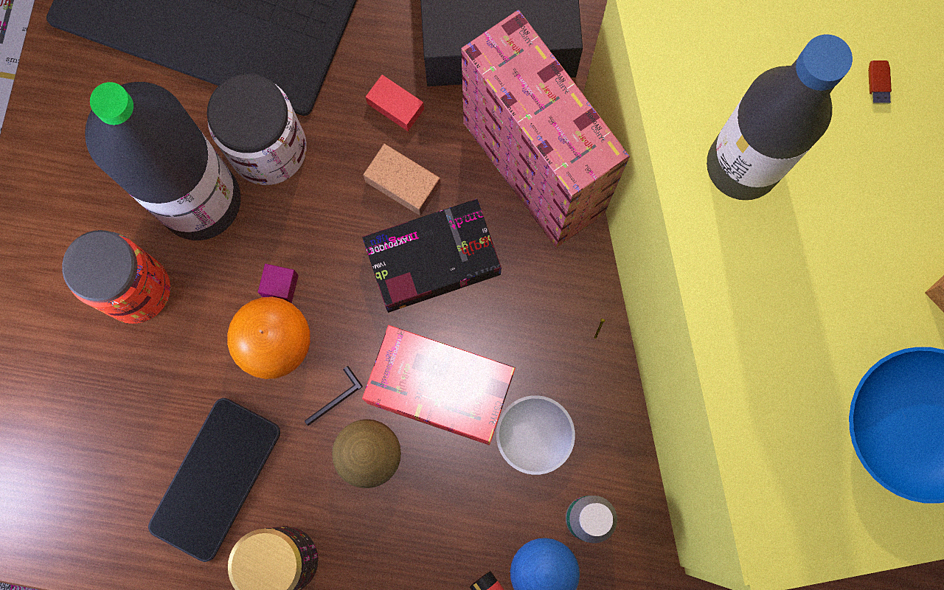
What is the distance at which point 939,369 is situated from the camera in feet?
3.00

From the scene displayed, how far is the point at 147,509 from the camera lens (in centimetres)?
119.6

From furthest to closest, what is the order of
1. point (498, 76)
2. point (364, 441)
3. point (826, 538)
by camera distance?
point (364, 441), point (498, 76), point (826, 538)

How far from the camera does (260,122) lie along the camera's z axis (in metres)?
1.14

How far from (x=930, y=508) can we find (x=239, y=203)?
2.377 feet

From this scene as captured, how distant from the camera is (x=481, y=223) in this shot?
1.20 m

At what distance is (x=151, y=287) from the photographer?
116.3cm

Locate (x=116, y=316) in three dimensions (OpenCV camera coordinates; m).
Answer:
(-0.348, 0.021, 1.173)

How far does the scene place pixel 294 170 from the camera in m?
1.24

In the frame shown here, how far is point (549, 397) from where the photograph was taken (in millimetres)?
1214

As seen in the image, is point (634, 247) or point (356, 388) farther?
point (356, 388)

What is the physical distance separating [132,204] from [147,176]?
0.823ft

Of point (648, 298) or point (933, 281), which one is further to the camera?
point (648, 298)

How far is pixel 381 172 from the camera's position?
1.22 meters

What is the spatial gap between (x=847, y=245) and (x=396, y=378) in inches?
17.37

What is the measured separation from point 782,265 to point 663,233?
0.10m

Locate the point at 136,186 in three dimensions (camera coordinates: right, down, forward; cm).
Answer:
(-28.8, -9.4, 103.2)
